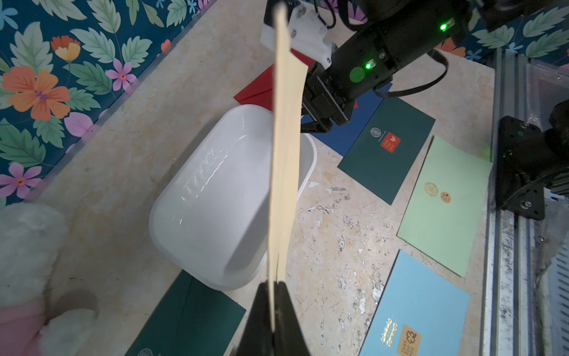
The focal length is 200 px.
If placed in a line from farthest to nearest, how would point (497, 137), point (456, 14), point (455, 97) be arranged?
point (455, 97) → point (497, 137) → point (456, 14)

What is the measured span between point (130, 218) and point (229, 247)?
0.171 m

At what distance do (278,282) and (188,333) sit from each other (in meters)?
0.264

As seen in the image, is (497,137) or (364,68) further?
(497,137)

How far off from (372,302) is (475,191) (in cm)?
28.0

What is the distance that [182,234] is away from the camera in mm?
316

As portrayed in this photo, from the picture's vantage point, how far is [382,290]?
0.301 meters

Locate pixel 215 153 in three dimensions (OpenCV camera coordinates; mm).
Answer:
(-105, -40, 341)

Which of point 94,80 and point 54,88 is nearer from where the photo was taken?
point 54,88

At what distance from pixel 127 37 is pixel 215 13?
243 mm

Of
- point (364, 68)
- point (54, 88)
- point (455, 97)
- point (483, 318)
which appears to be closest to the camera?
point (364, 68)

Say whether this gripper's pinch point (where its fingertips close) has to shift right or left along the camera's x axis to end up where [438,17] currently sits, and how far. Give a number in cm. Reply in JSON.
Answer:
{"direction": "right", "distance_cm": 12.4}

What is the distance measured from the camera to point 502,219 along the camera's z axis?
0.348 m

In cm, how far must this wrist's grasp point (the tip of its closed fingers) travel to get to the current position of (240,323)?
23.3

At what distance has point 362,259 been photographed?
0.316 metres

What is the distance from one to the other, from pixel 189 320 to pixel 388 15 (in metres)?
0.391

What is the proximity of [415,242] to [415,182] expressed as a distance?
107 millimetres

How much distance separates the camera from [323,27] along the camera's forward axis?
212 mm

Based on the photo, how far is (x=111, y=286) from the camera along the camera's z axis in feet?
0.947

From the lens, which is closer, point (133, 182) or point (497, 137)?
point (133, 182)

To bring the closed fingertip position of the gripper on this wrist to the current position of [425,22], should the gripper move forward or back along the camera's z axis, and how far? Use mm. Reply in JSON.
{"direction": "forward", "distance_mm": 61}

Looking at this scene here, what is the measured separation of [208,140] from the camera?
31.7 cm

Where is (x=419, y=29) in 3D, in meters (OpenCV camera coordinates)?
(0.116, -0.112, 0.160)

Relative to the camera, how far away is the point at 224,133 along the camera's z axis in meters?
0.343

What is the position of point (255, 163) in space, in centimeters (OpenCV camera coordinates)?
(-3.8, -2.6, 37.0)

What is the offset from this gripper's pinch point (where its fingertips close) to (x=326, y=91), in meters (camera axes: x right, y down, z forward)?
(0.053, -0.136, 0.115)

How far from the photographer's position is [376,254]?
1.047 ft
